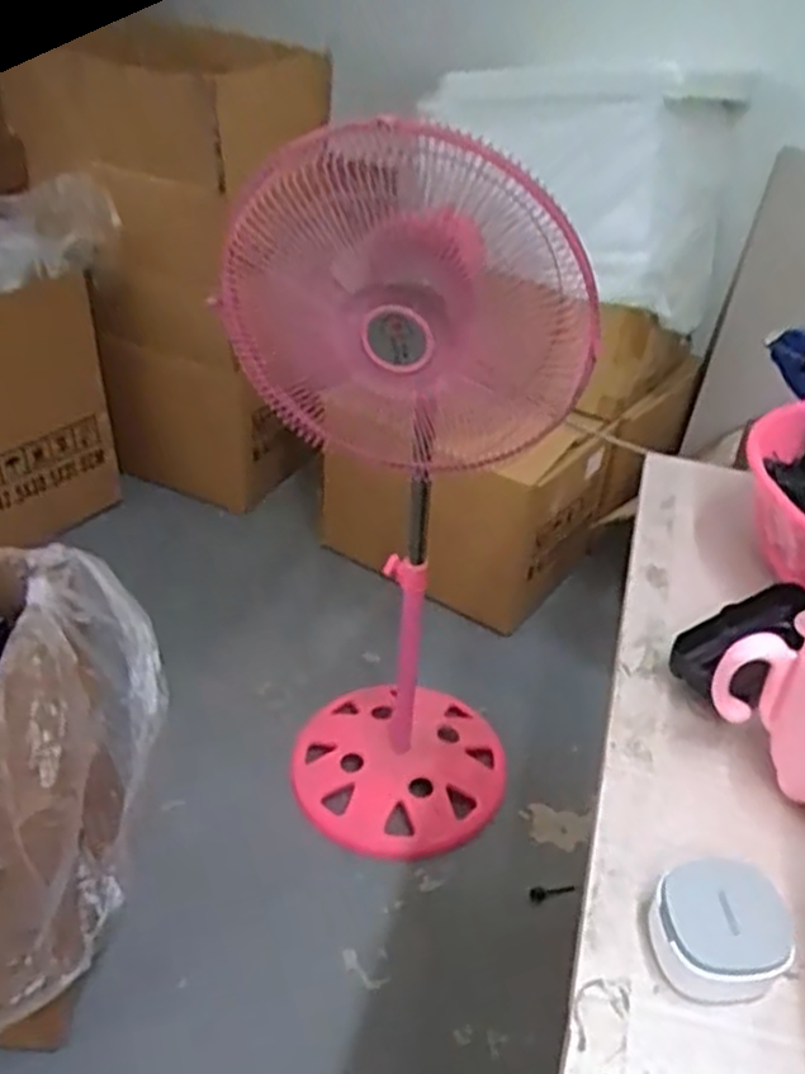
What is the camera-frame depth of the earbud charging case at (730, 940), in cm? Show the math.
Edges: (647, 931), (795, 931)
Actual size parallel to the image plane: about 6.3 cm
Apparent size = 795 - 647 = 148 px
Focal length: about 940 px
Depth = focal length * actual size / apparent size = 940 * 6.3 / 148 = 40.0 cm
